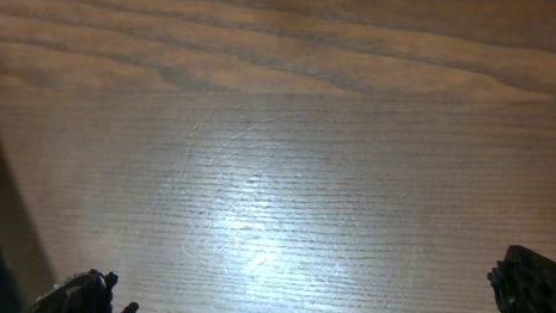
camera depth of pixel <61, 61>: 0.21 m
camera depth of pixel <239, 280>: 0.24 m
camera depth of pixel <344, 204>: 0.22 m
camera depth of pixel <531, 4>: 0.18 m
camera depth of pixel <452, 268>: 0.23 m
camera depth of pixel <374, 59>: 0.20 m
